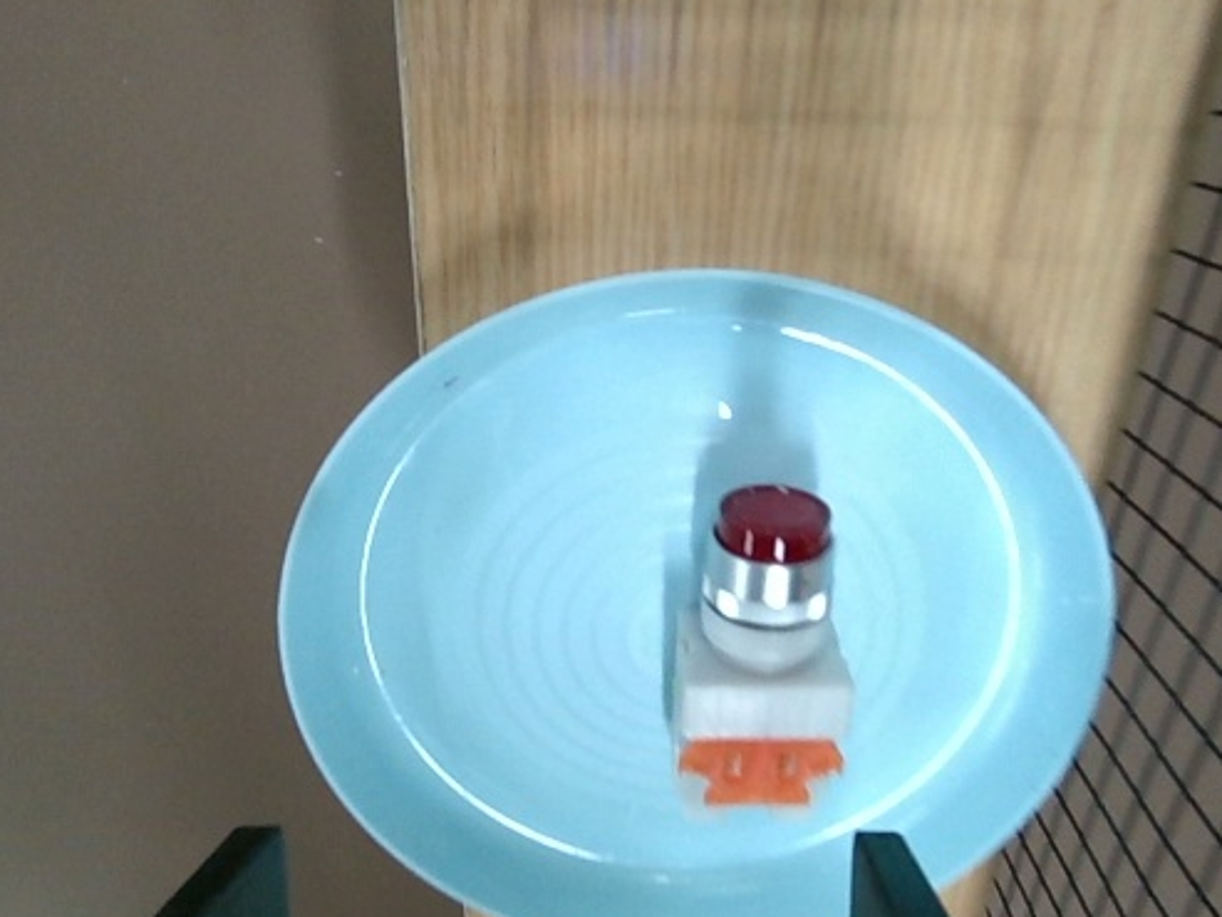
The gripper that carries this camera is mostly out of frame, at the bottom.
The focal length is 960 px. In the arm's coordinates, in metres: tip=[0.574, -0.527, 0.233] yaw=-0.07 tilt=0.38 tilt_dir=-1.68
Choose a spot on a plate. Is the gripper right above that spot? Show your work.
Plate: at (501, 635)
Going straight down, the gripper lands at: (590, 625)
Gap right in the image ≈ -0.022 m
Gap up in the image ≈ -0.003 m
Image right, in the arm's axes = (cos(yaw), sin(yaw)) = (cos(-0.07), sin(-0.07)) = (0.998, -0.070)
Image up, in the arm's axes = (-sin(yaw), cos(yaw)) = (0.070, 0.998)
Move = gap right × image right + gap up × image up = -0.022 × (0.998, -0.070) + (-0.003) × (0.070, 0.998) = (-0.022, -0.001) m
New position = tip + move = (0.574, -0.527) + (-0.022, -0.001) = (0.552, -0.528) m
Distance to move = √((-0.022)² + (-0.001)²) = 0.022 m
Lined up (within 0.02 m)? 0.022 ≥ 0.02, so no
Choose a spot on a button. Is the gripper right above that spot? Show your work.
Button: at (767, 635)
Going straight down, the gripper lands at: (590, 625)
Gap right in the image ≈ 0.039 m
Gap up in the image ≈ 0.016 m
Image right, in the arm's axes = (cos(yaw), sin(yaw)) = (cos(-0.07), sin(-0.07)) = (0.998, -0.070)
Image up, in the arm's axes = (-sin(yaw), cos(yaw)) = (0.070, 0.998)
Move = gap right × image right + gap up × image up = 0.039 × (0.998, -0.070) + 0.016 × (0.070, 0.998) = (0.040, 0.013) m
New position = tip + move = (0.574, -0.527) + (0.040, 0.013) = (0.614, -0.514) m
Distance to move = √(0.040² + 0.013²) = 0.042 m
Lined up (within 0.02 m)? 0.042 ≥ 0.02, so no
